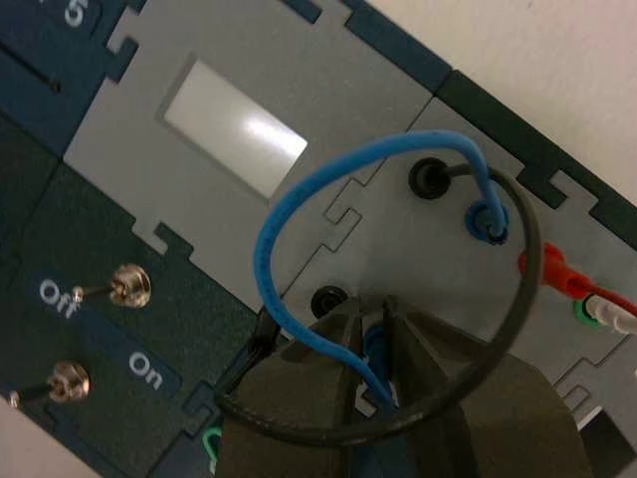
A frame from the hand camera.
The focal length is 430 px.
1. I'd like the distance from the camera to pixel column 21, row 188. [centimetres]
Its depth is about 17.4 cm.
2. From where this photo was taken, how far away is pixel column 182, row 154 (centimetres)?
The camera is 15.7 cm from pixel column 182, row 154.
3. Depth estimate for pixel column 84, row 193, please. [centimetres]
I'd say 16.8 cm.
